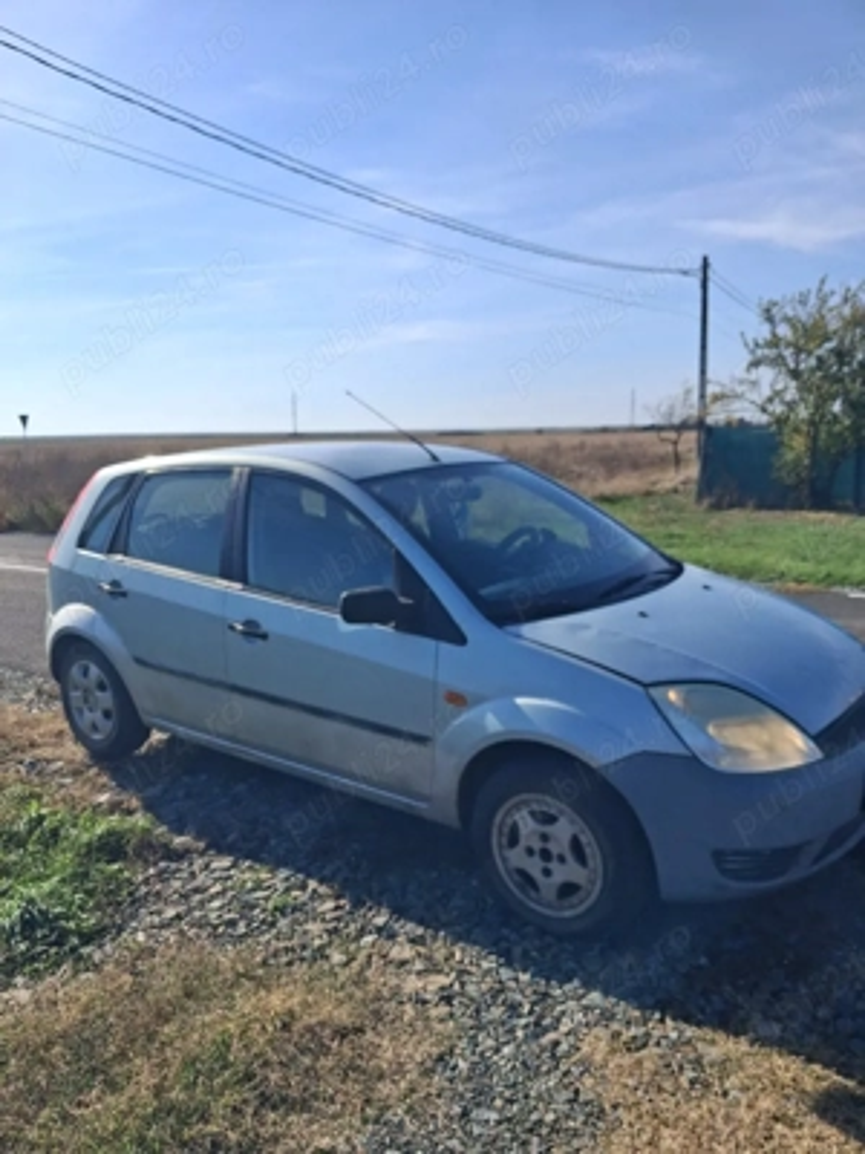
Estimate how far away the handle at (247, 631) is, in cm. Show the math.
Edges: (228, 627), (268, 633)
True size ≈ 15.3 cm
Size in the image = √((268 - 228)² + (633 - 627)²) = 40 px
Focal length ≈ 900 px
Depth = focal length · true size / size in the image = 900 · 15.3 / 40 = 344.2 cm
